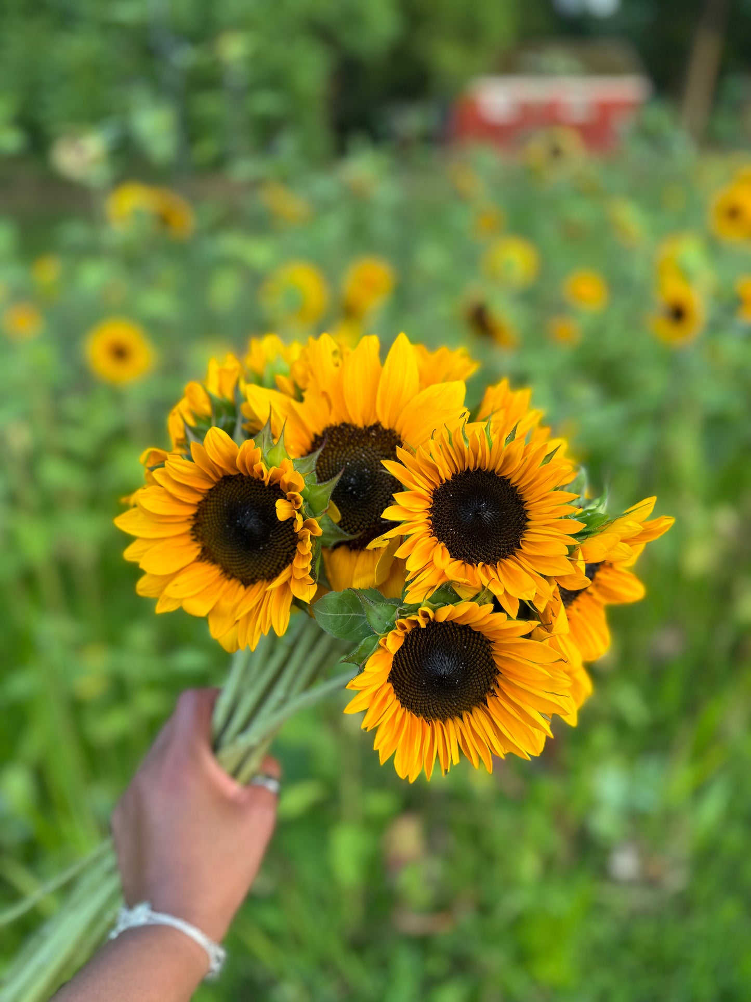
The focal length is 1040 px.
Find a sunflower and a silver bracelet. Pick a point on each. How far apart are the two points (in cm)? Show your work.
Sunflower: pixel (357, 436), depth ≈ 56.2 cm
Silver bracelet: pixel (174, 923), depth ≈ 58.8 cm
Difference across the image ≈ 29.4 cm
Depth difference = 58.8 - 56.2 = 2.6 cm
Distance = sqrt(difference across the image^2 + depth difference^2) = sqrt(29.4^2 + 2.6^2) = 29.5 cm
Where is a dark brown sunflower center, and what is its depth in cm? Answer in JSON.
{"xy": [358, 476], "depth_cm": 54.7}
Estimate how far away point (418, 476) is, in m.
0.507
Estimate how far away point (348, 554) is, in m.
0.540
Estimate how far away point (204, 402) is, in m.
0.570
